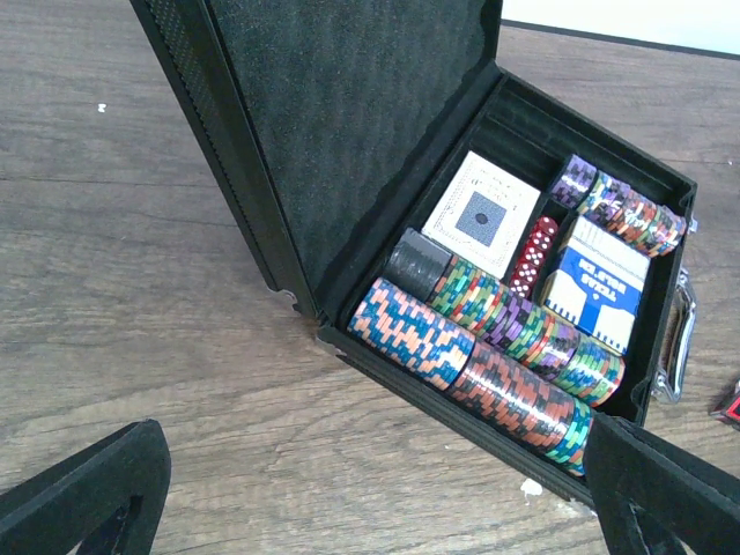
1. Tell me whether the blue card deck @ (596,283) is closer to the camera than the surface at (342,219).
no
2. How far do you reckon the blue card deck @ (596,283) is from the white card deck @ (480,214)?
9.7 centimeters
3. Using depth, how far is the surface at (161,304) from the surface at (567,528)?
28.7 centimeters
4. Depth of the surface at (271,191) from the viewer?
17.7 centimeters
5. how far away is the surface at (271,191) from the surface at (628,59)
51.2 centimeters
